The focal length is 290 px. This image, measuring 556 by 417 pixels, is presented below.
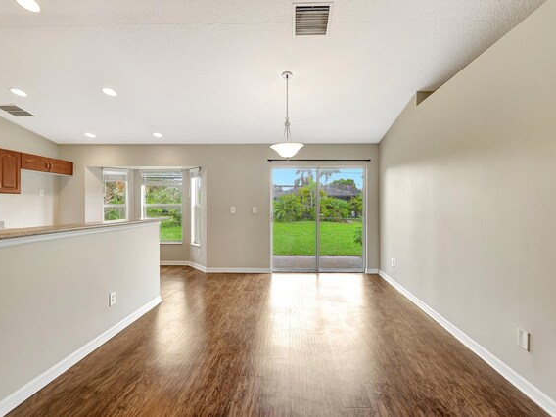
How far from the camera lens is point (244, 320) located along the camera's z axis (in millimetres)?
3197

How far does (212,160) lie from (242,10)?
10.8 ft

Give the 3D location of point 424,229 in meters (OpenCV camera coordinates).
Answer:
(1.77, 0.25, 3.45)

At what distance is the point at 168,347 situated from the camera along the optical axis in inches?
103

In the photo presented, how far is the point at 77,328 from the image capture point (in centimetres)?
244

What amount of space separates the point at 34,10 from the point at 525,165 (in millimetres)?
4017

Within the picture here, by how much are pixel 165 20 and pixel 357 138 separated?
3491 millimetres

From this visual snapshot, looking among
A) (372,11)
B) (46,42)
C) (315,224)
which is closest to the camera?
(372,11)

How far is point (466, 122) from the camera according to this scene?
258 centimetres

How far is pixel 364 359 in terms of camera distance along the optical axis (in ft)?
7.66

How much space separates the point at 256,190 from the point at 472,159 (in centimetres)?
363

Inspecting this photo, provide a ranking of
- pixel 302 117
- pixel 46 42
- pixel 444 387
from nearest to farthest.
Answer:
1. pixel 444 387
2. pixel 46 42
3. pixel 302 117

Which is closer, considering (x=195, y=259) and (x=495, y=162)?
(x=495, y=162)

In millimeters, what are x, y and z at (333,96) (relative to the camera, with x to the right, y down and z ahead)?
(735, -1476, 3822)

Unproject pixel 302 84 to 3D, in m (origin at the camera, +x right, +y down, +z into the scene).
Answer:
(0.31, -1.51, 3.55)

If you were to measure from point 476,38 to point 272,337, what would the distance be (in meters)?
3.39

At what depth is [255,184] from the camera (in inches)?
215

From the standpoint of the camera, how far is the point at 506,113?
208 centimetres

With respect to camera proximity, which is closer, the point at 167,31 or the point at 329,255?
the point at 167,31

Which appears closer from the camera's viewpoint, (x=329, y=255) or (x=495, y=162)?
(x=495, y=162)

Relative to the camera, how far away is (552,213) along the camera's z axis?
171cm

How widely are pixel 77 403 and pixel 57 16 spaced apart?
120 inches

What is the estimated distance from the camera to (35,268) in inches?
82.2
